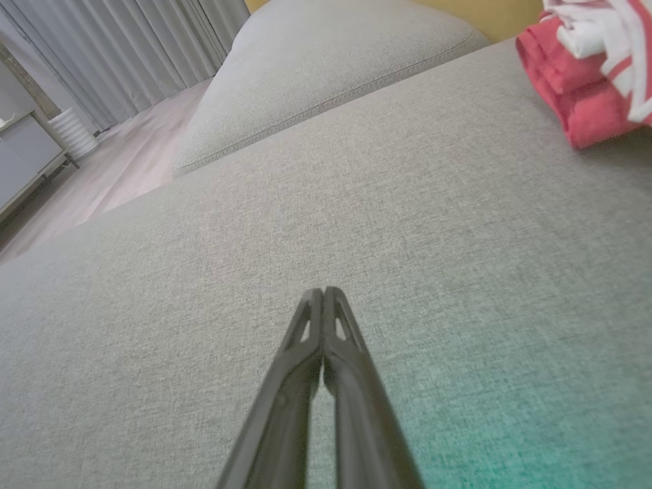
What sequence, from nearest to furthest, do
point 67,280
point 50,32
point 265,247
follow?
point 265,247, point 67,280, point 50,32

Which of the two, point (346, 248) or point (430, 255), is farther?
point (346, 248)

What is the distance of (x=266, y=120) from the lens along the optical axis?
1.719ft

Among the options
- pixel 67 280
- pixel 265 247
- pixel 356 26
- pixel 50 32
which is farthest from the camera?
pixel 50 32

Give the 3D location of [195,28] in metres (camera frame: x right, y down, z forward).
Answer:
(-1.151, -1.902, 3.034)

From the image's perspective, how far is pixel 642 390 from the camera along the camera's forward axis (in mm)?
91

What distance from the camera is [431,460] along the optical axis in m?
0.097

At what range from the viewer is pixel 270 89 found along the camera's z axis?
56.2 centimetres

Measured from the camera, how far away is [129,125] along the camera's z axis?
119.99 inches

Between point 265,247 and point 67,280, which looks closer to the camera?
point 265,247

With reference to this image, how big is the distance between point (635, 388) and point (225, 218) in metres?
0.223

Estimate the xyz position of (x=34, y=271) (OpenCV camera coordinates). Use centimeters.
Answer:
(-29.0, 2.6, 32.0)

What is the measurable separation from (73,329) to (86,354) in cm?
3.4

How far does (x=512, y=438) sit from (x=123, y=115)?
4.141 meters

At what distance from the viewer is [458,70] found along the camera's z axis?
0.304m

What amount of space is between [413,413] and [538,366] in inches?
1.67

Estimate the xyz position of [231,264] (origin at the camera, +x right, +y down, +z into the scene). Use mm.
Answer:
(-55, 12, 194)

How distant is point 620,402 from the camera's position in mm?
91

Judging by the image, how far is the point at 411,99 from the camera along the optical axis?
0.283 metres

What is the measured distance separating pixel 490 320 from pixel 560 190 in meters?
0.075

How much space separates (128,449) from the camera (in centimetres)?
13.3

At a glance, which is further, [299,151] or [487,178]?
[299,151]

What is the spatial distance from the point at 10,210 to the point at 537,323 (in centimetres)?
275.2
